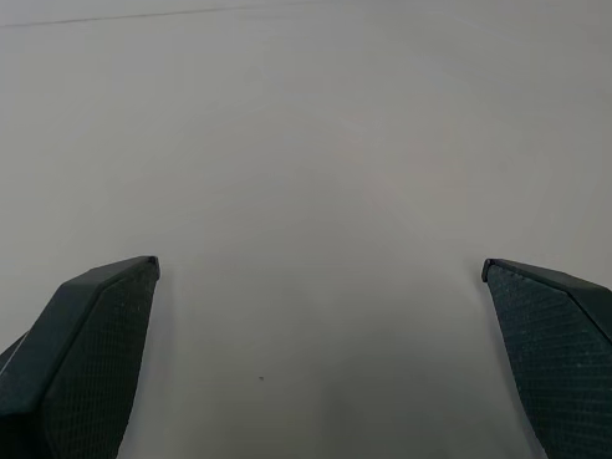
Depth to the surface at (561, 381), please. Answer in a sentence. From the lens, the surface at (561, 381) is about 7.5 cm away.
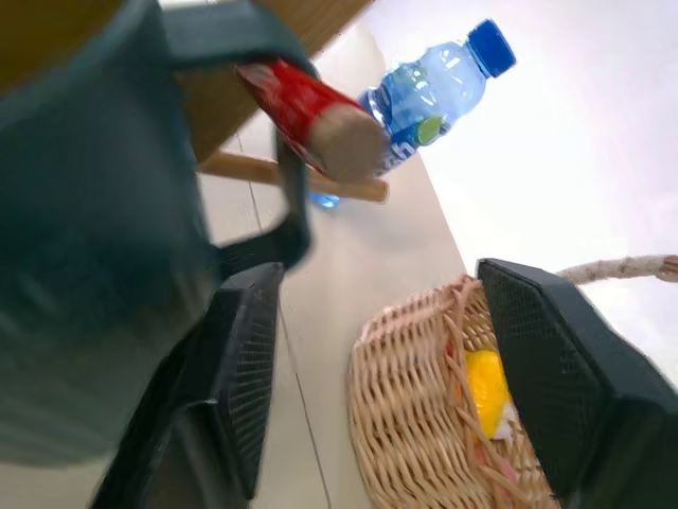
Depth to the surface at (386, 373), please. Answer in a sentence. From the lens, the surface at (386, 373) is about 28.7 cm away.
